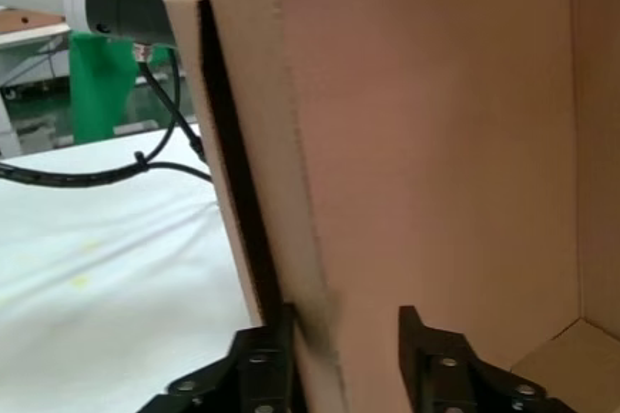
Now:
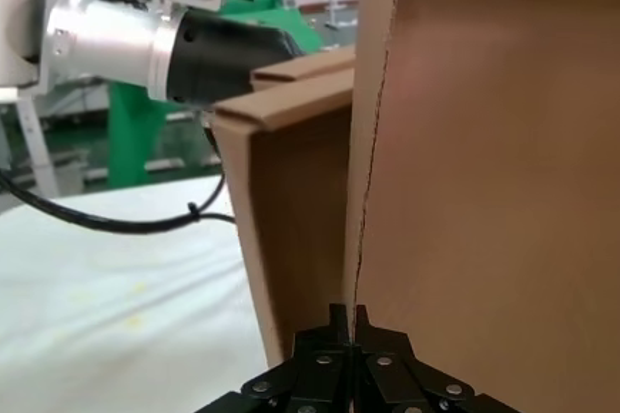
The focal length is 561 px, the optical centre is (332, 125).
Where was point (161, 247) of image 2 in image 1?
[112, 202]
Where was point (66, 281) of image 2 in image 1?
[8, 243]
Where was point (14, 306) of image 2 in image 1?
out of view
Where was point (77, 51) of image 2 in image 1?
out of view
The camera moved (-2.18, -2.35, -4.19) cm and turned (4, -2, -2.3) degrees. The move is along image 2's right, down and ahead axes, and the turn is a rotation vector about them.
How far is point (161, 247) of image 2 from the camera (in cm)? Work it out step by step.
Same point in image 1: (112, 202)
Lens distortion: small
Without the rotation = (112, 202) rotated by (-4, 2, 2.3) degrees = (128, 233)
Shift in x = 128 - 161 = -33 px
Pixels from centre = 128 - 332 = -204 px
Depth = (focal length * move right - pixels from centre * move ahead) / shift = (561 * (-2.18) - (-204) * (-4.19)) / (-33) = (-1222.98 - 854.76) / (-33) = -2077.74 / (-33) = 63.0 cm
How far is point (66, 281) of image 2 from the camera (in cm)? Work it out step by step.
Same point in image 1: (8, 243)
Lens distortion: small
Without the rotation = (8, 243) rotated by (-4, 2, 2.3) degrees = (23, 269)
Shift in x = 23 - 66 = -43 px
Pixels from centre = 23 - 332 = -309 px
Depth = (focal length * move right - pixels from centre * move ahead) / shift = (561 * (-2.18) - (-309) * (-4.19)) / (-43) = (-1222.98 - 1294.71) / (-43) = -2517.69 / (-43) = 58.6 cm
